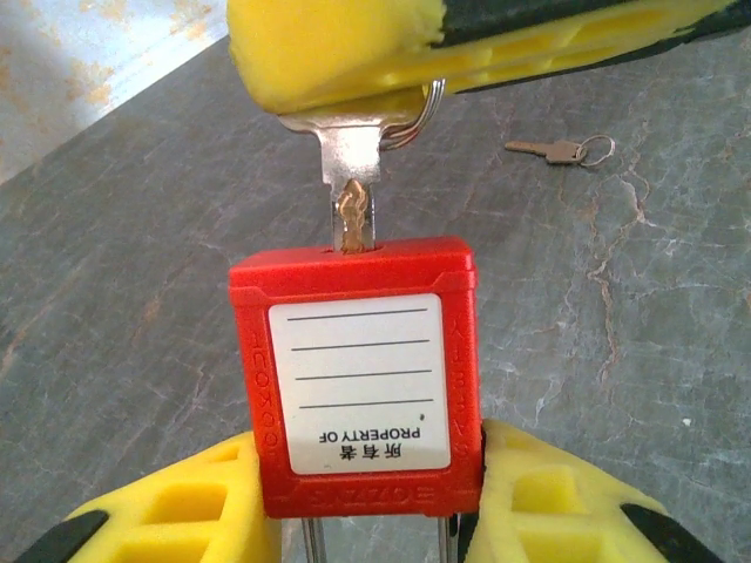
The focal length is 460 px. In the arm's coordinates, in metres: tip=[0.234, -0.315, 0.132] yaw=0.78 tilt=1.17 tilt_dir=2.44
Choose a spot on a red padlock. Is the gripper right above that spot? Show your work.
Red padlock: at (357, 375)
Going straight down, the gripper lands at: (375, 453)
Gap right in the image ~ 0.003 m
Gap up in the image ~ 0.003 m
Image right, in the arm's axes = (cos(yaw), sin(yaw)) = (cos(0.78), sin(0.78)) = (0.711, 0.703)
Image up, in the arm's axes = (-sin(yaw), cos(yaw)) = (-0.703, 0.711)
Move = gap right * image right + gap up * image up = 0.003 * (0.711, 0.703) + 0.003 * (-0.703, 0.711) = (0.000, 0.004) m
Target = tip + move = (0.234, -0.315) + (0.000, 0.004) = (0.234, -0.311) m
Length of the move = sqrt(0.000**2 + 0.004**2) = 0.004 m
Lined up (within 0.02 m)? 0.004 < 0.02, so yes
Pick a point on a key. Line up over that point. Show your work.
Key: at (352, 188)
Going straight down, the gripper lands at: (375, 453)
Gap right in the image ~ 0.007 m (measured in the arm's xy plane; from this camera angle, the point appears left of the landing spot)
Gap up in the image ~ 0.028 m
Image right, in the arm's axes = (cos(yaw), sin(yaw)) = (cos(0.78), sin(0.78)) = (0.711, 0.703)
Image up, in the arm's axes = (-sin(yaw), cos(yaw)) = (-0.703, 0.711)
Move = gap right * image right + gap up * image up = 0.007 * (0.711, 0.703) + 0.028 * (-0.703, 0.711) = (-0.015, 0.025) m
Target = tip + move = (0.234, -0.315) + (-0.015, 0.025) = (0.219, -0.290) m
Length of the move = sqrt((-0.015)**2 + 0.025**2) = 0.029 m
Lined up already (within 0.02 m)? 0.029 >= 0.02, so no
